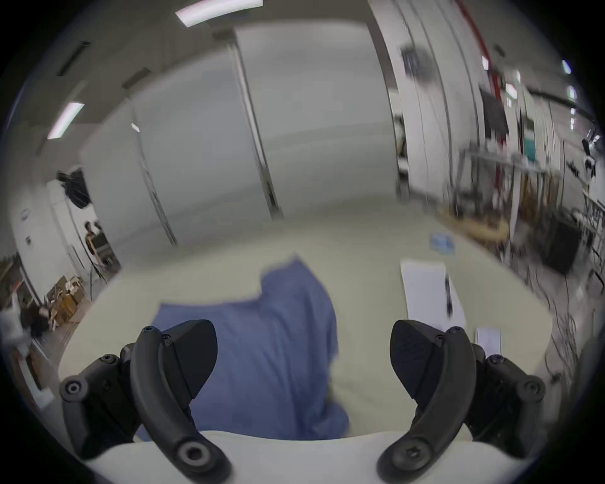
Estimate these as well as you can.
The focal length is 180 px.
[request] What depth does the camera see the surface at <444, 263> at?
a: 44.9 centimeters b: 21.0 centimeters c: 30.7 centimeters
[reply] a
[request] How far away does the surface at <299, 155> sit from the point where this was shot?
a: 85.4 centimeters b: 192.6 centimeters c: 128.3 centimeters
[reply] c
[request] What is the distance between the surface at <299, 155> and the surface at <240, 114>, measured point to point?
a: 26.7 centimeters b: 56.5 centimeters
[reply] b
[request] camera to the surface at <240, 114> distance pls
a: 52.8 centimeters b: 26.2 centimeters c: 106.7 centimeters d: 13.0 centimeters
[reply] c
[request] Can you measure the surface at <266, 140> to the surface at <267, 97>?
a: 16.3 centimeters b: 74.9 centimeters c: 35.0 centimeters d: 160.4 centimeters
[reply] c
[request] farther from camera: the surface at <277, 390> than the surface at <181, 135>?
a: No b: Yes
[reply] a
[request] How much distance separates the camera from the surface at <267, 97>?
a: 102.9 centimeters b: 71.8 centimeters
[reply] a
